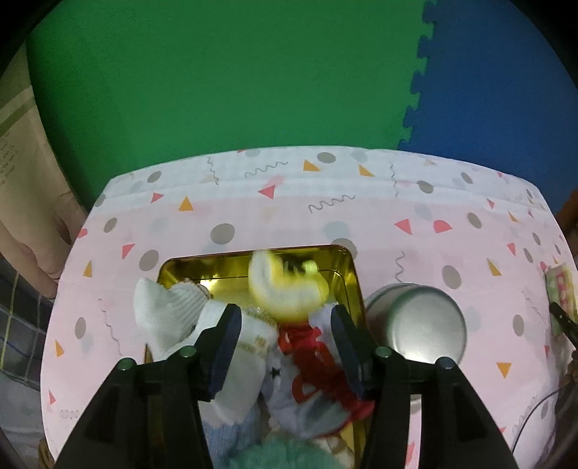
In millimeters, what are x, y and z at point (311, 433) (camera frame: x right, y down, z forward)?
(15, 108, 95)

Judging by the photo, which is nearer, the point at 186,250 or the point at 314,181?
the point at 186,250

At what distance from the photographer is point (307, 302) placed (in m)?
0.16

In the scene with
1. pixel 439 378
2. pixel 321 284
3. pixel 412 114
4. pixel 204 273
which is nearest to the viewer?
pixel 439 378

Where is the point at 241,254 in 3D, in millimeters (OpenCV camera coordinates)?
(-38, 5, 193)

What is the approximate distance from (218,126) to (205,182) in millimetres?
110

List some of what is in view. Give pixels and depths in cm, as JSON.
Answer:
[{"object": "white sock", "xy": [163, 307], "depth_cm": 14.2}, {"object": "upturned steel bowl", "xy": [415, 328], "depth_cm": 15.0}, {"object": "yellow soft toy", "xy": [289, 289], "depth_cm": 15.9}, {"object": "gold tin", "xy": [347, 267], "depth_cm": 18.7}, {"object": "pink tablecloth", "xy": [361, 217], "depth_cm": 26.8}]

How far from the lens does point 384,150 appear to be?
35.1 centimetres

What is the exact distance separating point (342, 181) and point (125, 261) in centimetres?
32.9

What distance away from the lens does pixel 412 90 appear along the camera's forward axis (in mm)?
262

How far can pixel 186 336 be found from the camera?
15.0 cm

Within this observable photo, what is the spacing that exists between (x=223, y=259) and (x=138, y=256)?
0.494ft

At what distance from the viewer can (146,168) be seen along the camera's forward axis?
1.230ft

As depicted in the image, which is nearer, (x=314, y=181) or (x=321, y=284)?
(x=321, y=284)

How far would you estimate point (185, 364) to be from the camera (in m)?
0.07

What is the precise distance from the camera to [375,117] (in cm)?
31.8

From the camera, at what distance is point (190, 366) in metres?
0.07

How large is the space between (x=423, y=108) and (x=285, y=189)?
12.18 inches
